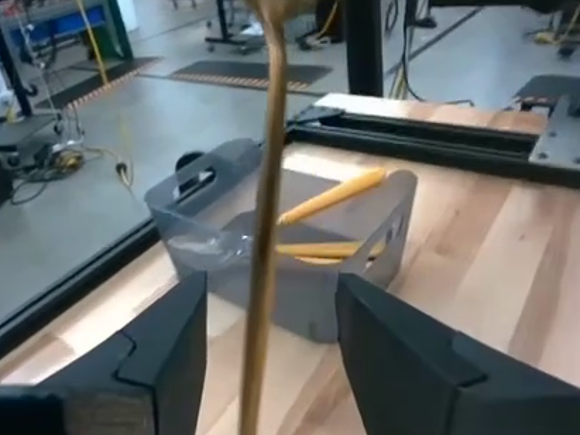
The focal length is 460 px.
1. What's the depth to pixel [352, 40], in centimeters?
178.0 centimeters
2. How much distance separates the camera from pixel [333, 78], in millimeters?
3492 millimeters
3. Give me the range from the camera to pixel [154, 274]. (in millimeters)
413 millimeters
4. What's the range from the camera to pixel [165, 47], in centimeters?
485.1 centimeters
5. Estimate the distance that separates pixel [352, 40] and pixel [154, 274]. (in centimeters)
159.0 centimeters
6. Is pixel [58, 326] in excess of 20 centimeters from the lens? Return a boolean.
true
